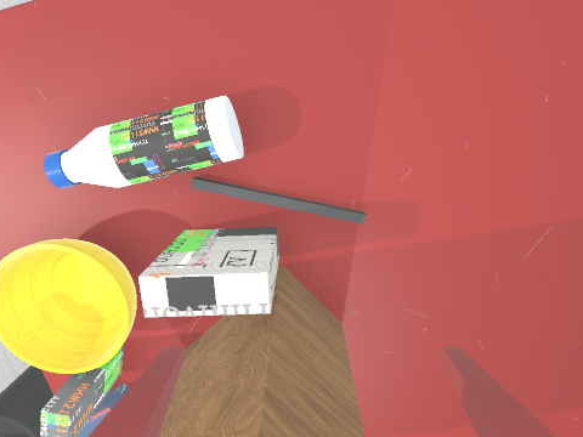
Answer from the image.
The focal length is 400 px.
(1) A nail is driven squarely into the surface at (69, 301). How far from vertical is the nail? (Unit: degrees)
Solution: 1
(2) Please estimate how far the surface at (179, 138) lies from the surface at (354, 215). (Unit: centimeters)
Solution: 16.0
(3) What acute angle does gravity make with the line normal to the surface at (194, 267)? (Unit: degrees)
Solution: 90
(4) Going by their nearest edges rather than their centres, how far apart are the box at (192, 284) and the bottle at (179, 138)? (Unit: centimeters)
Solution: 5.4
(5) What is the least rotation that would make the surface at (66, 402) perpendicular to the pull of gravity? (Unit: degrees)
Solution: 90
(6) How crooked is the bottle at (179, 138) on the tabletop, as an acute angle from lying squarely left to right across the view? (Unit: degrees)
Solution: 14
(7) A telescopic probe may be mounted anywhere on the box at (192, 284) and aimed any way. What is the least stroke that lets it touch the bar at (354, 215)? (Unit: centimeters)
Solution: 2.1
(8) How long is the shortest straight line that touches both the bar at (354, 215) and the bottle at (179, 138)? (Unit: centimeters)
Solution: 1.2
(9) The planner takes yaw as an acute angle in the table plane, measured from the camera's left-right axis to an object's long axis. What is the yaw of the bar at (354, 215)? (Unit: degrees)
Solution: 12
